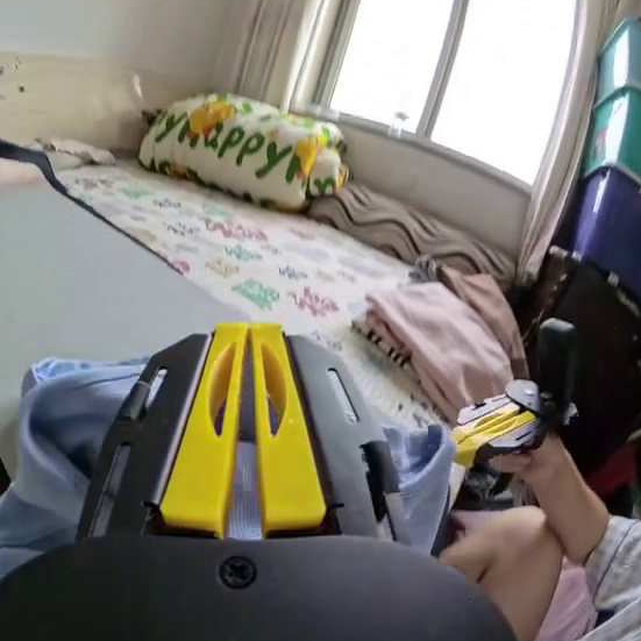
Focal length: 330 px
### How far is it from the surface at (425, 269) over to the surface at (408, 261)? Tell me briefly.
Roughly 45 centimeters in a straight line.

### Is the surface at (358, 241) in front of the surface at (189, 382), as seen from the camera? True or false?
false

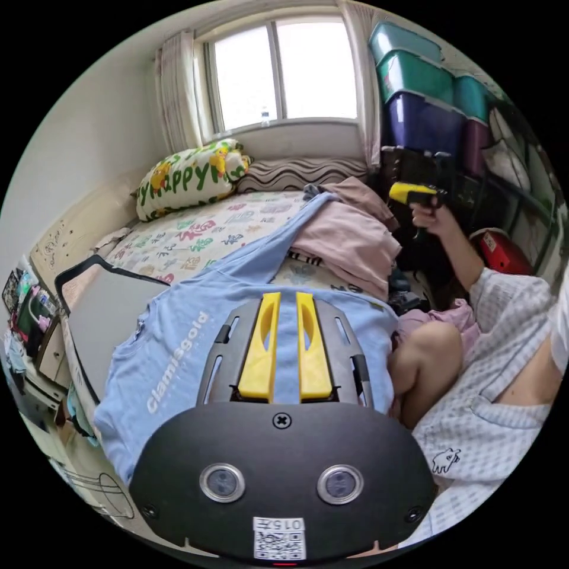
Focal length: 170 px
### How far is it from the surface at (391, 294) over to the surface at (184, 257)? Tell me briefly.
Roughly 85 centimeters in a straight line.

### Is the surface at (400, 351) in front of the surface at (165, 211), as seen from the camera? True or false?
true

